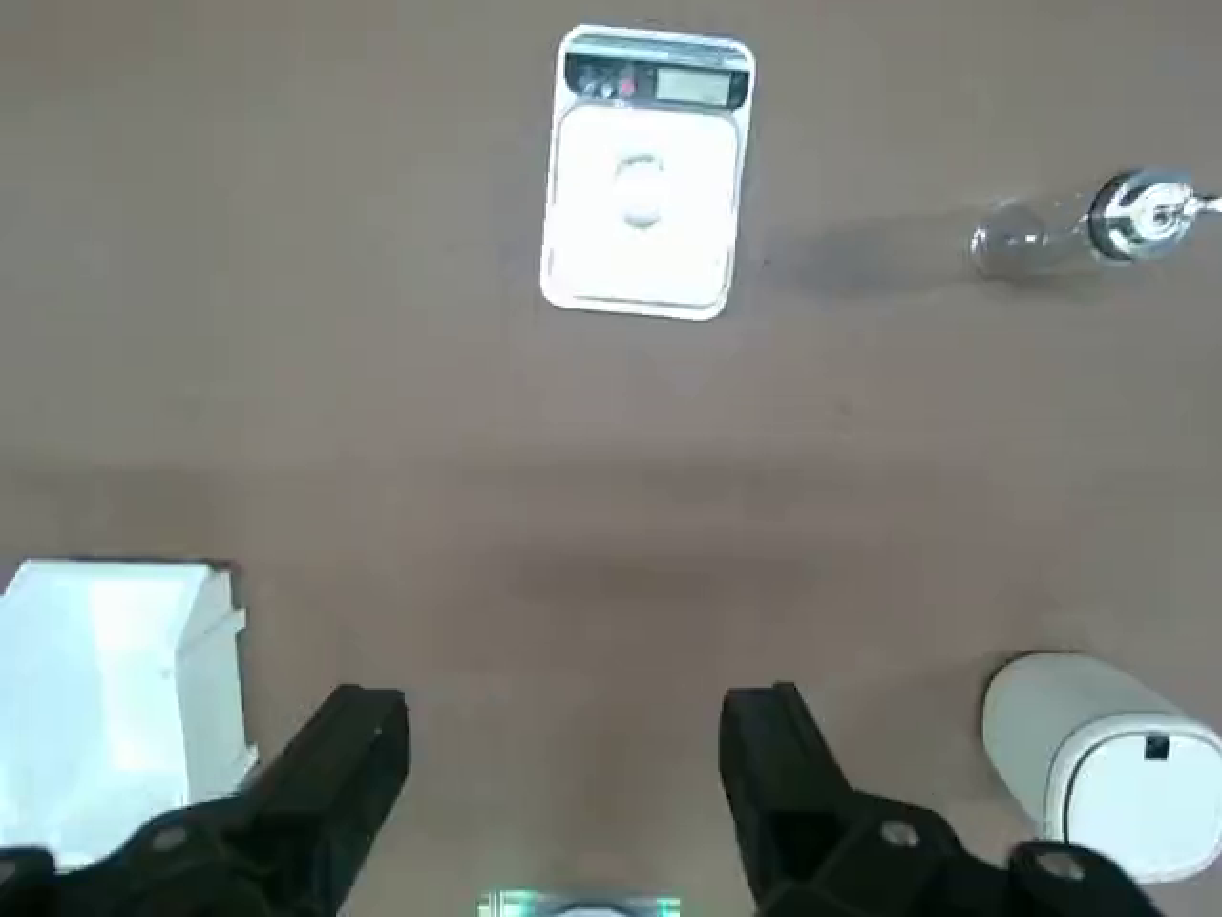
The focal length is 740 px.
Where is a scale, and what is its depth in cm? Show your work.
Pixel: (652, 113)
Opposite edges: (551, 163), (739, 181)
Size in the image = √((739 - 551)² + (181 - 163)²) = 189 px
Real size ≈ 14.3 cm
Depth = focal length × real size / size in the image = 740 × 14.3 / 189 = 56.0 cm
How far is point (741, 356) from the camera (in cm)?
61.3
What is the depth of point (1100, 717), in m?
0.54
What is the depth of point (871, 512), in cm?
63.8
